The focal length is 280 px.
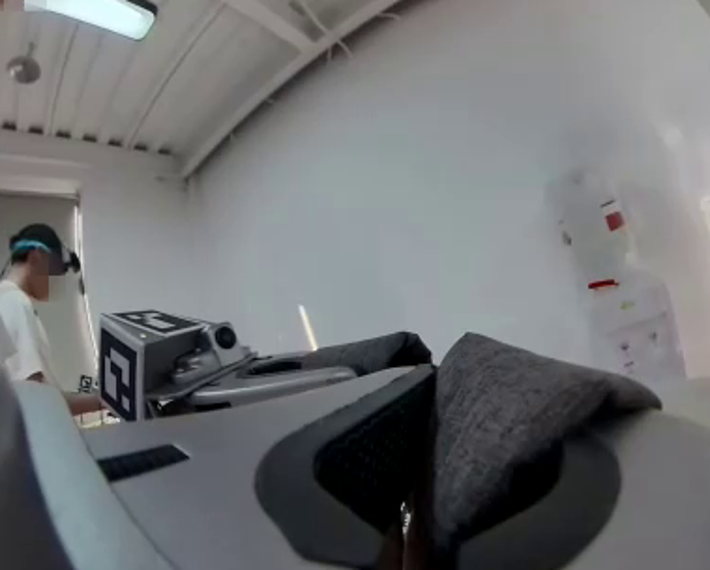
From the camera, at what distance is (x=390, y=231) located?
1485mm

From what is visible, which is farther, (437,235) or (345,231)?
(345,231)

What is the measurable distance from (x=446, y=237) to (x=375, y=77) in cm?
104.0

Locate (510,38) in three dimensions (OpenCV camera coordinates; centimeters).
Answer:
(69.3, -120.8, 90.8)

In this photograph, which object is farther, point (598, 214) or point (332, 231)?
point (332, 231)

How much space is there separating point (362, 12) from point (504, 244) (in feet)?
5.098

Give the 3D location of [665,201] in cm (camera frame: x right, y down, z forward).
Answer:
(125.7, -28.8, 67.3)

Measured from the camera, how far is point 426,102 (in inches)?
48.72

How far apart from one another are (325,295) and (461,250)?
91.2cm

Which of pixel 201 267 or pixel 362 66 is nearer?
pixel 362 66

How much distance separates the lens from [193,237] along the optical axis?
8.788 feet

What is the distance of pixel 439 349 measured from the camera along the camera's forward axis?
1436mm

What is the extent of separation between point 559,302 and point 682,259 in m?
0.599

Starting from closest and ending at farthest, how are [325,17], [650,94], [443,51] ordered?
[650,94]
[443,51]
[325,17]

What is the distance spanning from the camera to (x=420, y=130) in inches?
50.58

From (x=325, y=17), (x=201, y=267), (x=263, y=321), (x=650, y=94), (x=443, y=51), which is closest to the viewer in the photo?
(x=650, y=94)

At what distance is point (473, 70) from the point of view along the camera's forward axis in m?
1.059

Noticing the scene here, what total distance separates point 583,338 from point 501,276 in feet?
1.575

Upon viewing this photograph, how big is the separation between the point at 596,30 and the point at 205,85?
8.265 feet

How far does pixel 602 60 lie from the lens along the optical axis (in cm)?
68.2

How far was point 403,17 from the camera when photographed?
1.218 metres

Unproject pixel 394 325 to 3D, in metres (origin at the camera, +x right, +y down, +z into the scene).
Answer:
(0.208, 0.223, 1.569)

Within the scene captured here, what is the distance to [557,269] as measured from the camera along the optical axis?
1.021 m
